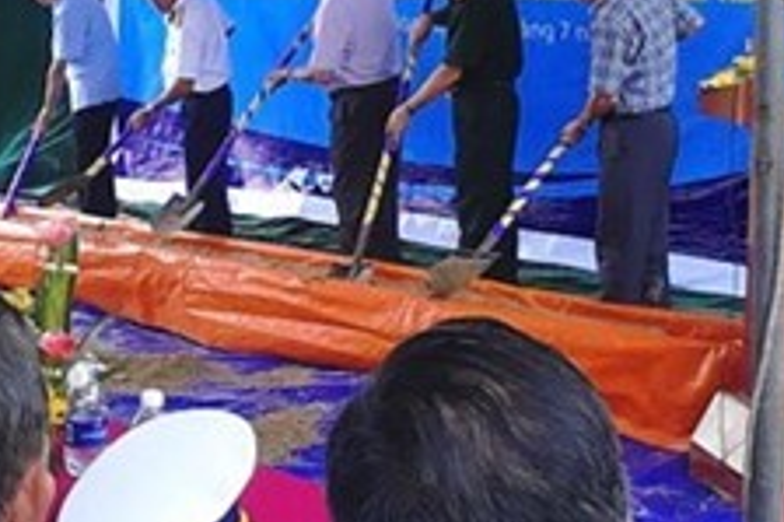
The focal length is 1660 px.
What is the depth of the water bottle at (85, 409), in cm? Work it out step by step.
Endpoints: (85, 356), (79, 475)
Physical size ~ 17.9 cm
Size in the image = sqrt((85 - 79)**2 + (475 - 356)**2) = 119 px
Depth = focal length * physical size / size in the image = 1660 * 17.9 / 119 = 249.7 cm
